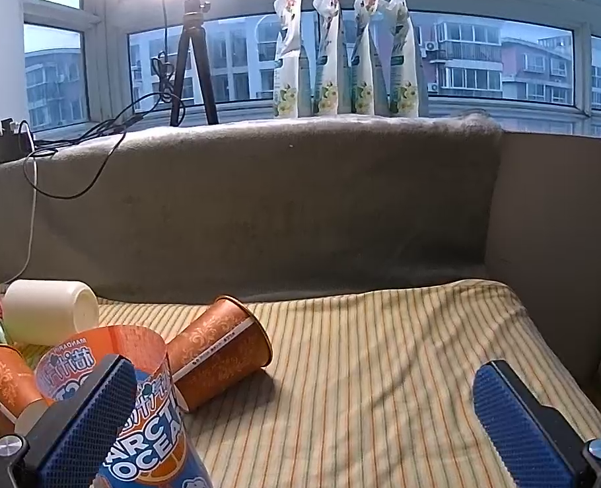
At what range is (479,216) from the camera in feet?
1.57

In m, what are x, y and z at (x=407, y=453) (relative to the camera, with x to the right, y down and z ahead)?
(0.072, 0.142, 0.242)

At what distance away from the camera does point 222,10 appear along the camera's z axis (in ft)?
3.54

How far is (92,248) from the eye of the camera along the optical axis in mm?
502

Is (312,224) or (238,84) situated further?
(238,84)

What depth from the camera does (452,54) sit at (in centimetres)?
113.0

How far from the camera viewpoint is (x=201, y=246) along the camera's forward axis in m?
0.50

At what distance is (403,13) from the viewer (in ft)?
1.80

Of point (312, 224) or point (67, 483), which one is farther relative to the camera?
point (312, 224)

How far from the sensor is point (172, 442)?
0.16m

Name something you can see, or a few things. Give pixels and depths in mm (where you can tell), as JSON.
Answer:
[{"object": "grey padded ledge", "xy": [234, 197], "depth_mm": 480}, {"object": "tripod ring light", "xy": [193, 18]}]

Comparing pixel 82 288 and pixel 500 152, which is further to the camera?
pixel 500 152

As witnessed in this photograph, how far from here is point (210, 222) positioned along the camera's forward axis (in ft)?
1.61

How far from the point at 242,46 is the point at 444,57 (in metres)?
0.64

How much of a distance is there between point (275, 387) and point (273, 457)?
77 millimetres

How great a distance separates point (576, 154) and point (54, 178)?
70.0cm

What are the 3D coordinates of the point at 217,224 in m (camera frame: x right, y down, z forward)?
(-0.101, -0.024, 0.491)

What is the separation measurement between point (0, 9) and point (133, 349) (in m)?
0.89
